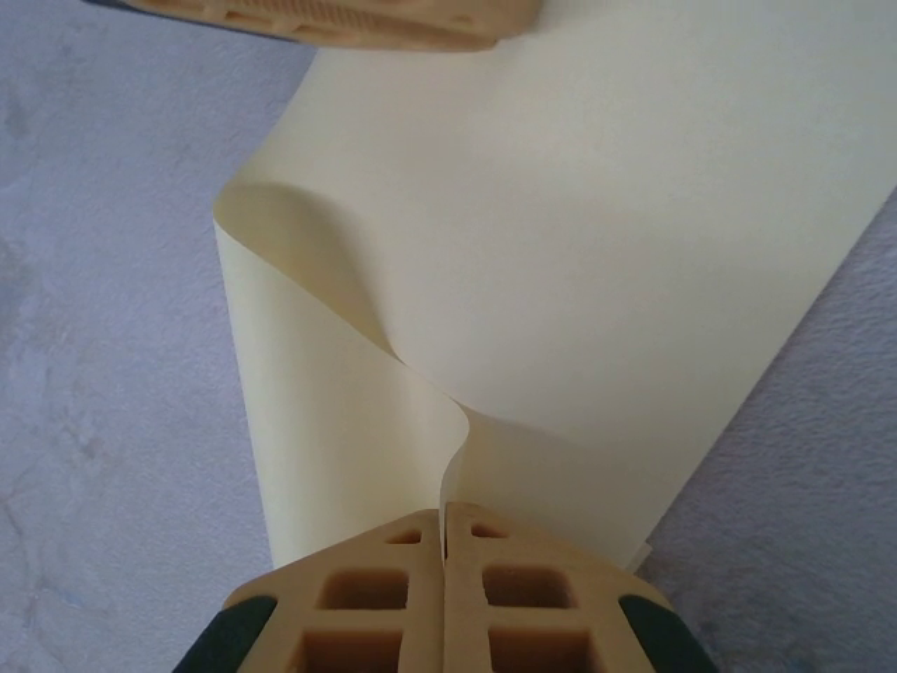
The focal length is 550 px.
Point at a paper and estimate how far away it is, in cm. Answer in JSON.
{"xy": [568, 232], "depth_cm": 8.8}
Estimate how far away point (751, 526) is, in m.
0.076
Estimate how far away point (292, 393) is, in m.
0.107
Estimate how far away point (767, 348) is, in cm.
7.6
